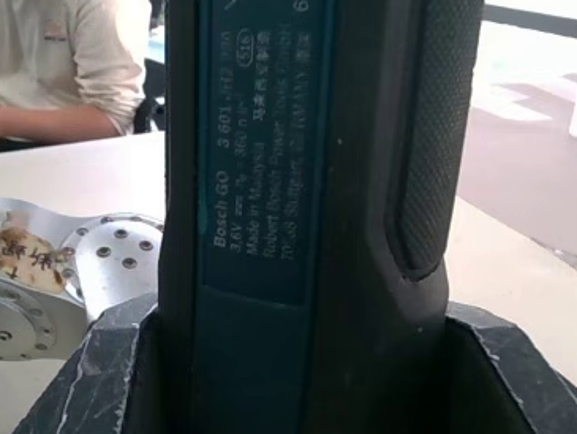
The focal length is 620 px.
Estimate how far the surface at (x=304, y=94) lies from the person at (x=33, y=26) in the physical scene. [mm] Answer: distance from the person at (x=33, y=26) to the surface at (x=304, y=94) is roughly 1209 millimeters
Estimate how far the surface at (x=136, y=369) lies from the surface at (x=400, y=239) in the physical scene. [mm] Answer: distance from the surface at (x=400, y=239) to the surface at (x=136, y=369) is roughly 32 millimeters
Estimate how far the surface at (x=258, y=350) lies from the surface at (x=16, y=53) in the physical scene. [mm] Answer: distance from the surface at (x=16, y=53) to the surface at (x=258, y=350) is roughly 1261 millimeters
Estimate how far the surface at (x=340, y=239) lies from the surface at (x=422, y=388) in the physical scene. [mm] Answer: distance from the surface at (x=422, y=388) to the surface at (x=340, y=239) is roughly 26 millimeters
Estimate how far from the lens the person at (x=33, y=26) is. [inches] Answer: The person at (x=33, y=26) is at a depth of 44.4 inches.
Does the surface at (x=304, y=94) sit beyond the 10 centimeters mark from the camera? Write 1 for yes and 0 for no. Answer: 0
